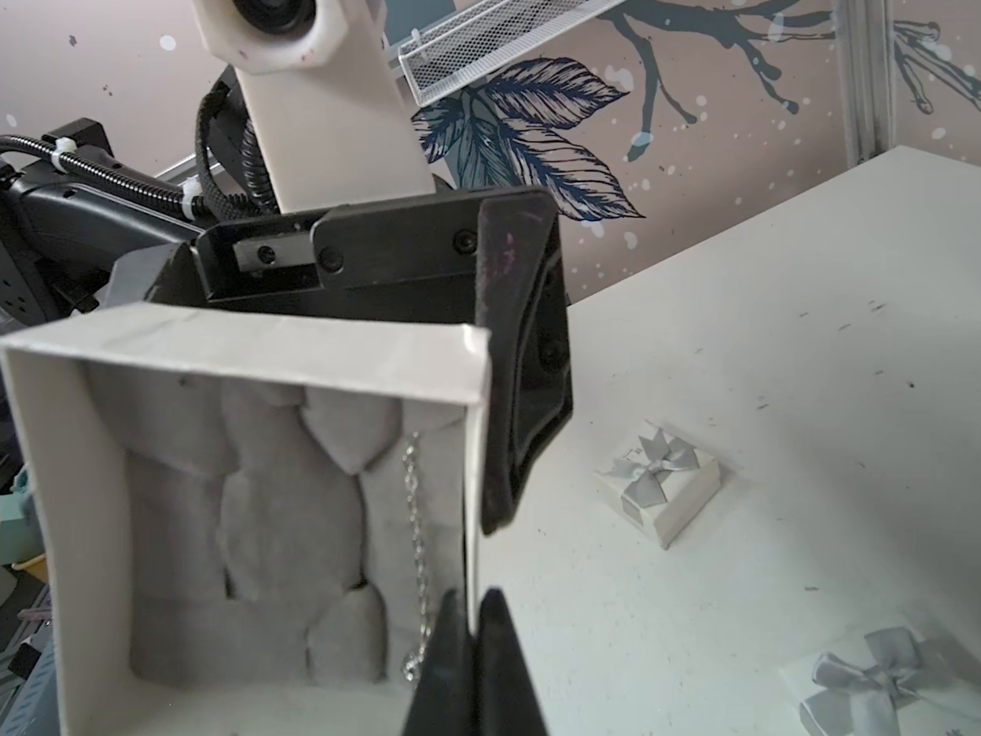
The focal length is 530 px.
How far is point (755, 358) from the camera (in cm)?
52.7
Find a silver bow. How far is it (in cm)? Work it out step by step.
Pixel: (668, 455)
Edges: (625, 497), (678, 439)
Span in pixels = √((678 - 625)² + (497 - 439)²) = 79 px
True span ≈ 6.6 cm
Distance from the camera = focal length · true span / span in pixels = 530 · 6.6 / 79 = 44.3 cm
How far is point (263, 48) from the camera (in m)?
0.128
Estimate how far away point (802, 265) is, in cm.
60.0
